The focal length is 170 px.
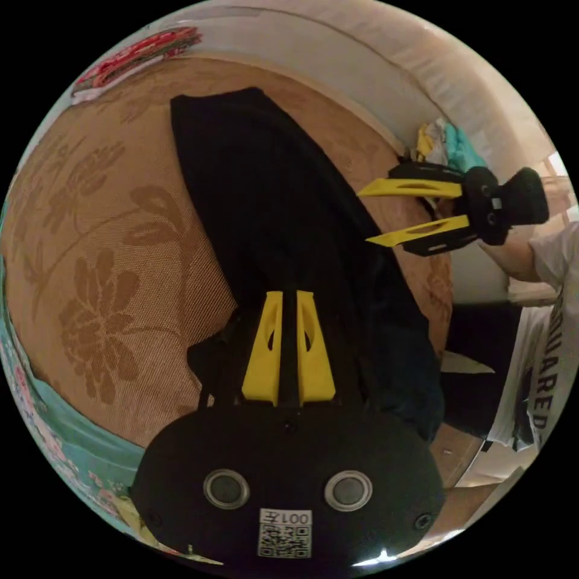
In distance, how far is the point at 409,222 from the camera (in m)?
0.375

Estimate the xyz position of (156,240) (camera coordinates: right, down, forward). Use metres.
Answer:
(-0.152, -0.061, 0.149)

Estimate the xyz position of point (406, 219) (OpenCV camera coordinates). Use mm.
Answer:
(304, -200, 368)

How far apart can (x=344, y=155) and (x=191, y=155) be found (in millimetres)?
319

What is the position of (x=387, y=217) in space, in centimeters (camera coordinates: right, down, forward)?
(21.8, -17.8, 33.1)

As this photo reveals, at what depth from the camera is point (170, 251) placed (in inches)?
5.86

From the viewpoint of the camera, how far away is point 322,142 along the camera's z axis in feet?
0.903

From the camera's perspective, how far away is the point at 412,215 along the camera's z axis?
0.391 meters

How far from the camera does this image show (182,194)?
6.40 inches

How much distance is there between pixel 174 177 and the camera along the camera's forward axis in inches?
6.18

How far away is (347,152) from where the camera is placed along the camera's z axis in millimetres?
305

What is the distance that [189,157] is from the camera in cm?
15.6

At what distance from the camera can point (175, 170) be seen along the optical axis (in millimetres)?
159
